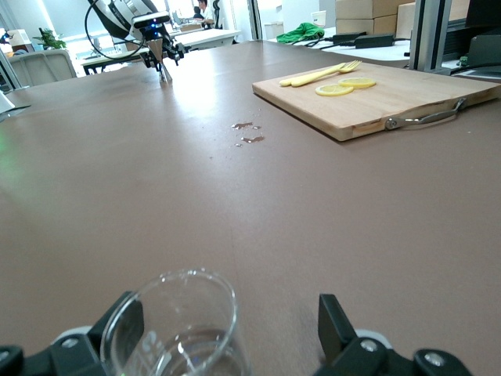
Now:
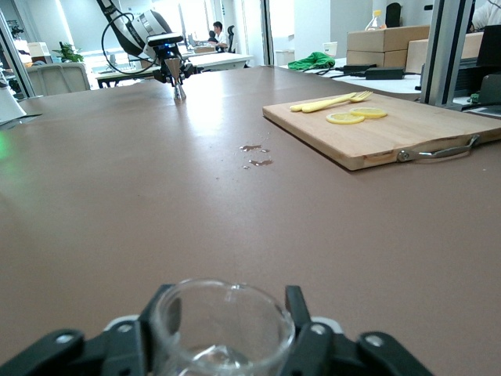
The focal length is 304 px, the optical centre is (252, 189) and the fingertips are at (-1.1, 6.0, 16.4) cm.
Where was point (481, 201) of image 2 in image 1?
[464, 163]
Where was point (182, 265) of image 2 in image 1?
[183, 241]
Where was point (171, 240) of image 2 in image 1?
[171, 218]
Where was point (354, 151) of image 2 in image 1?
[343, 122]
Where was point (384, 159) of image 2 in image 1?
[372, 128]
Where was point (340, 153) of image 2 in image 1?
[329, 125]
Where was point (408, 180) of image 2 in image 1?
[395, 147]
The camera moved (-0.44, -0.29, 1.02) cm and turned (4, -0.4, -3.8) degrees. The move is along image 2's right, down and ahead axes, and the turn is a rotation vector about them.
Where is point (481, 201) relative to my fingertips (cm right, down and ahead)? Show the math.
Match in image 1: (464, 163)
Lens distortion: small
With the camera's turn undone = (464, 163) rotated by (-4, 0.4, 3.8) degrees = (467, 198)
Parallax in x = 467 − 481 = -14 px
Pixels from centre = 467 − 252 = 215 px
Depth = (focal length × move right − pixels from centre × move ahead) / parallax = (304 × (-0.44) − 215 × 1.02) / (-14) = (-133.76 − 219.3) / (-14) = -353.06 / (-14) = 25.2 cm
Right of the camera ≈ 19.2 cm
Down from the camera ≈ 1.0 cm
From the fingertips = (right, down, depth) − fingertips = (19.2, 1.0, 25.2) − (-1.1, 6.0, 16.4) = (20.3, -5.0, 8.8) cm
Between the fingers? no
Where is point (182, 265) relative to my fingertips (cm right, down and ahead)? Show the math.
Match in image 1: (183, 241)
Lens distortion: small
With the camera's turn undone = (183, 241) rotated by (-4, 0.4, 3.8) degrees = (180, 258)
Parallax in y = 258 − 265 = -7 px, too small to triangulate
Depth ≈ 22.6 cm
Right of the camera = (x − centre x) × depth / focal length = (182 − 252) × 22.6 / 304 = -5.2 cm
Down from the camera = (y − centre y) × depth / focal length = (265 − 189) × 22.6 / 304 = 5.7 cm
From the fingertips = (right, down, depth) − fingertips = (-5.2, 5.7, 22.6) − (-1.1, 6.0, 16.4) = (-4.1, -0.3, 6.2) cm
Between the fingers? no
